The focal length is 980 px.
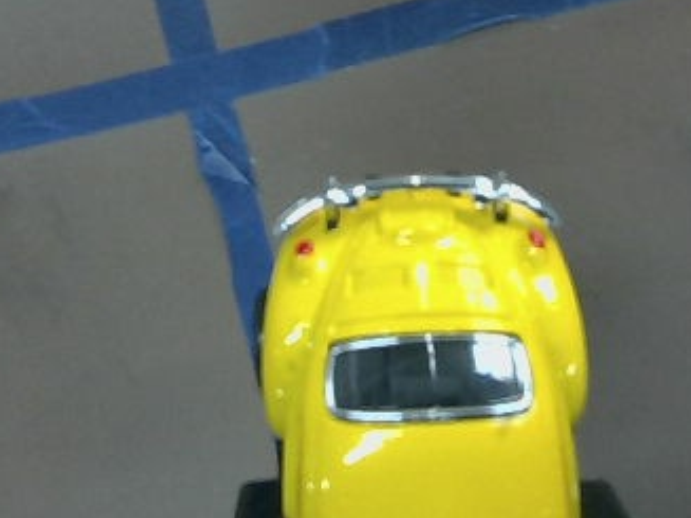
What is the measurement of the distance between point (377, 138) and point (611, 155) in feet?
0.16

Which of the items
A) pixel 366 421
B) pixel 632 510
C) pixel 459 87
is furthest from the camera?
pixel 632 510

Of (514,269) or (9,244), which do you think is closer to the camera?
(514,269)

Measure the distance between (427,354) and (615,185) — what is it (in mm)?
91

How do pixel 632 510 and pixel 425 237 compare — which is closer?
pixel 425 237

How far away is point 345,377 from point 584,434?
103 mm

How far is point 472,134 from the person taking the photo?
0.20m

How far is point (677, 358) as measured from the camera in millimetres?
211

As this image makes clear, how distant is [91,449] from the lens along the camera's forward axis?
0.22 metres

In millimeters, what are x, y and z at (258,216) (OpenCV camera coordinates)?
(-18, -9, 206)

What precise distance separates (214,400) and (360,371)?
93mm

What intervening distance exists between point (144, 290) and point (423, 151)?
0.07m

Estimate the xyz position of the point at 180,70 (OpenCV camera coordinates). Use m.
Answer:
(-0.034, -0.039, 0.199)

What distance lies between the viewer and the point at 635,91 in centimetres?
19.8

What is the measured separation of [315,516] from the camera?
129 mm

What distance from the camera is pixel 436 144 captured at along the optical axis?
0.20m

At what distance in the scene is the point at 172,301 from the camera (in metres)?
0.21

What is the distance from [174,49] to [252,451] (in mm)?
89

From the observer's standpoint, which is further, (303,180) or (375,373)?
(303,180)

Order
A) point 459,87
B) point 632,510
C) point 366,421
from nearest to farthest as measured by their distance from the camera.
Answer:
point 366,421 < point 459,87 < point 632,510

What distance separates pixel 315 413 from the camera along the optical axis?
13.0 centimetres

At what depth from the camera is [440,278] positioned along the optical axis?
135 millimetres

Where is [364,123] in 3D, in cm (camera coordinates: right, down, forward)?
(0.4, -2.8, 20.1)
